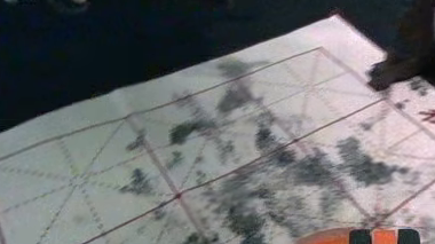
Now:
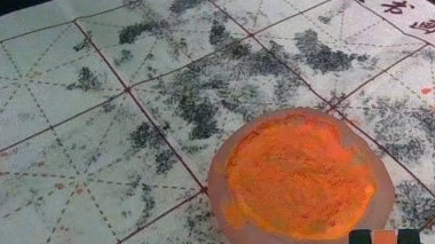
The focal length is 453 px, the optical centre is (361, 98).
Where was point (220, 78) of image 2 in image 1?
[266, 187]
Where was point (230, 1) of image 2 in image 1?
[276, 102]
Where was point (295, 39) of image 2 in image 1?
[338, 147]
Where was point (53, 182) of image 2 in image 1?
out of view
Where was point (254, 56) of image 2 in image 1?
[299, 164]
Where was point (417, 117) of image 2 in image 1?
out of view
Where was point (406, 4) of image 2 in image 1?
out of view
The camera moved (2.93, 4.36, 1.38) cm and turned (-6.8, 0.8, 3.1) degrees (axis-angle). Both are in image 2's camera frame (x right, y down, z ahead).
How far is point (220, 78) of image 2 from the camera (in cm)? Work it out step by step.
Same point in image 1: (266, 187)
Lens distortion: small
Without the rotation = (266, 187) rotated by (6.8, -0.8, -3.1) degrees = (264, 137)
Parallax in y = 137 - 78 = 59 px
Pixels from centre = 137 - 98 = 39 px
Depth = (focal length × move down - pixels from centre × move ahead) / parallax = (453 × 4.36 - 39 × 1.38) / 59 = (1975.08 - 53.82) / 59 = 1921.26 / 59 = 32.6 cm
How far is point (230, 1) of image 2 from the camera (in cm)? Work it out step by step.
Same point in image 1: (276, 102)
Lens distortion: small
Without the rotation = (276, 102) rotated by (6.8, -0.8, -3.1) degrees = (268, 53)
Parallax in y = 53 - 1 = 52 px
Pixels from centre = 53 - 98 = -45 px
Depth = (focal length × move down - pixels from centre × move ahead) / parallax = (453 × 4.36 - (-45) × 1.38) / 52 = (1975.08 - (-62.1)) / 52 = 2037.18 / 52 = 39.2 cm
